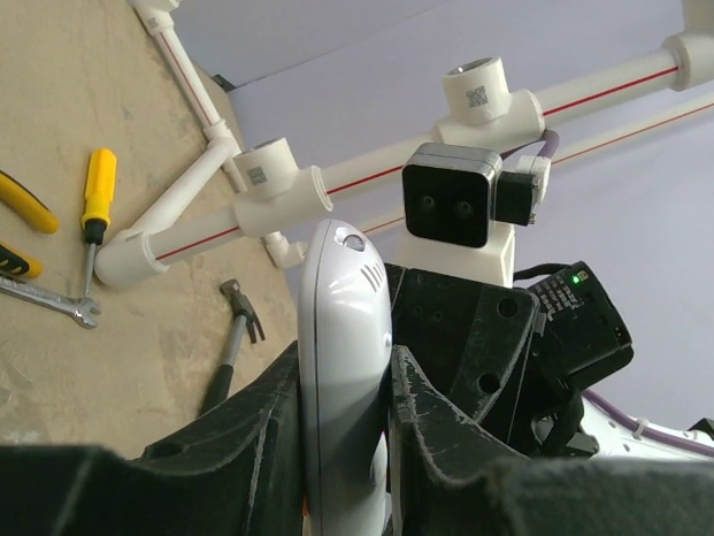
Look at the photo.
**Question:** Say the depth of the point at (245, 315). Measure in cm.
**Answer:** Somewhere near 57.7 centimetres.

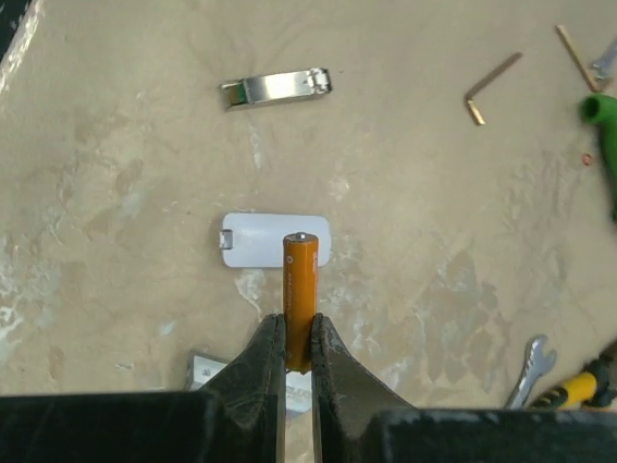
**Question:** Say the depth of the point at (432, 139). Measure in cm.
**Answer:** Somewhere near 29.4 centimetres.

